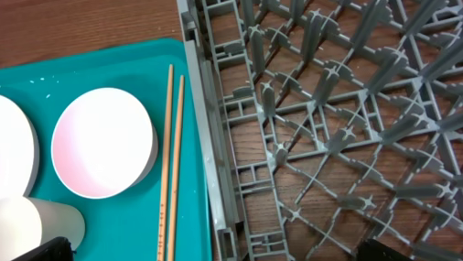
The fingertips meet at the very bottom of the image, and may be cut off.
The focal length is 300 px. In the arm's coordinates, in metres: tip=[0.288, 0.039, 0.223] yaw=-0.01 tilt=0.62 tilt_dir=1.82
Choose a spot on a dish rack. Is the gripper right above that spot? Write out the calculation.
Dish rack: at (353, 110)
Going straight down, the gripper lands at: (253, 213)
Offset right in the image ≈ 0.106 m
Offset up in the image ≈ 0.106 m
Image right, in the arm's axes = (cos(yaw), sin(yaw)) = (cos(-0.01), sin(-0.01)) = (1.000, -0.010)
Image up, in the arm's axes = (-sin(yaw), cos(yaw)) = (0.010, 1.000)
Move = offset right × image right + offset up × image up = 0.106 × (1.000, -0.010) + 0.106 × (0.010, 1.000) = (0.107, 0.105) m
Target = tip + move = (0.288, 0.039) + (0.107, 0.105) = (0.395, 0.144) m
Distance to move = √(0.107² + 0.105²) = 0.150 m
Lined up (within 0.02 m)? 0.150 ≥ 0.02, so no
